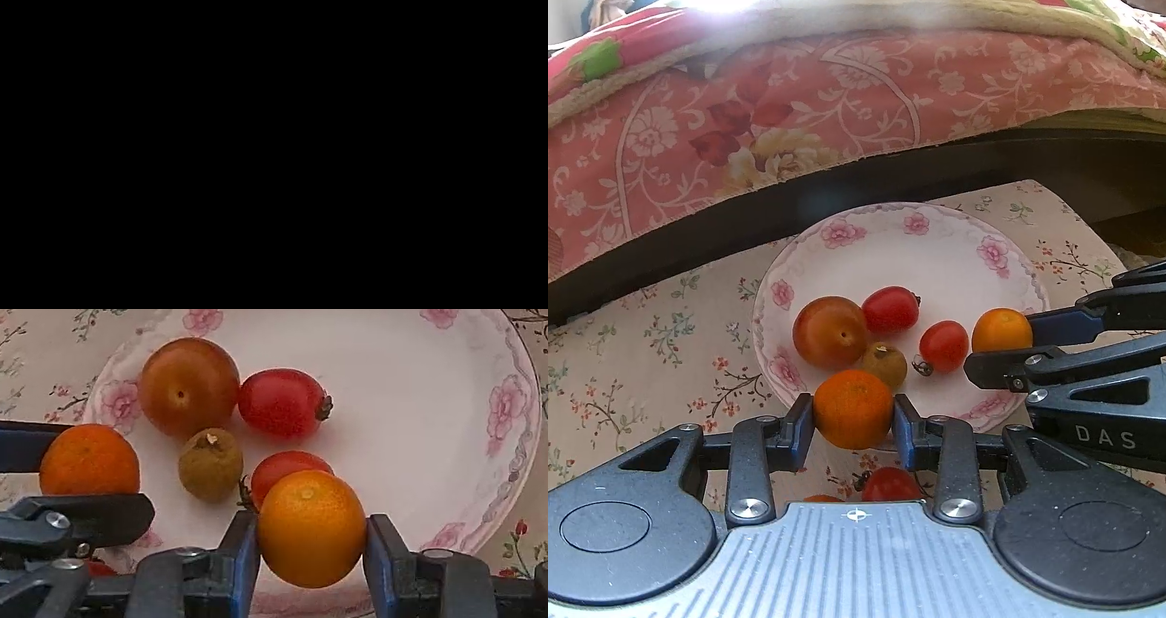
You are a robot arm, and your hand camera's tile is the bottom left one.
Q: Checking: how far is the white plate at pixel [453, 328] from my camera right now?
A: about 0.232 meters
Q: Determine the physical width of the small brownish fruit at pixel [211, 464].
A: about 0.025 meters
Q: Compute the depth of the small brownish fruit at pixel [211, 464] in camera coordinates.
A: about 0.200 meters
